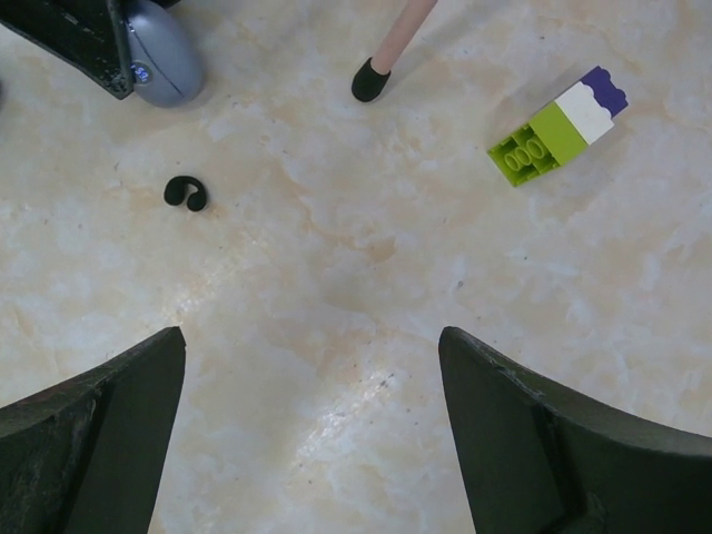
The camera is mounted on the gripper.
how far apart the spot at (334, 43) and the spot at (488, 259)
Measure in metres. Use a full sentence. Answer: The spot at (488, 259) lies at a distance from the spot at (334, 43) of about 0.180 metres.
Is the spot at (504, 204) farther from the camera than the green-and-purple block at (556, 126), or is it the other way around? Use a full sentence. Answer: Looking at the spot at (504, 204) and the green-and-purple block at (556, 126), the one further back is the spot at (504, 204).
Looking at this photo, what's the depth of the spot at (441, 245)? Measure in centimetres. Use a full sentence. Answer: From the lens, the spot at (441, 245) is about 32.9 centimetres away.
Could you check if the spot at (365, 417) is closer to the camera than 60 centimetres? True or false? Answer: True
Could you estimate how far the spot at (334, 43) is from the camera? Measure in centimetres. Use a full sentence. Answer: The estimated depth of the spot at (334, 43) from the camera is 32.5 centimetres.
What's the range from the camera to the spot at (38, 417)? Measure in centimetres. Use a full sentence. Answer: Looking through the camera, the spot at (38, 417) is about 7.5 centimetres away.
